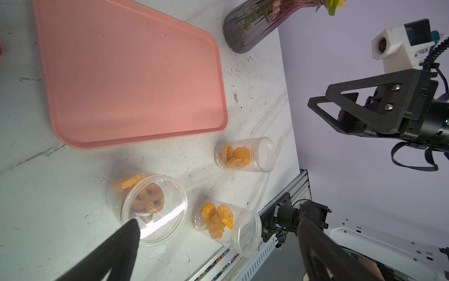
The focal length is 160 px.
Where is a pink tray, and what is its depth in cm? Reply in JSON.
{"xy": [133, 74], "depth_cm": 26.5}
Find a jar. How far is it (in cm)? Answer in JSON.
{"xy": [229, 223], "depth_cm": 25.9}
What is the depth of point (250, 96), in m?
0.49
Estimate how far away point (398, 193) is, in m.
0.55
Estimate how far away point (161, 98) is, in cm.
29.4
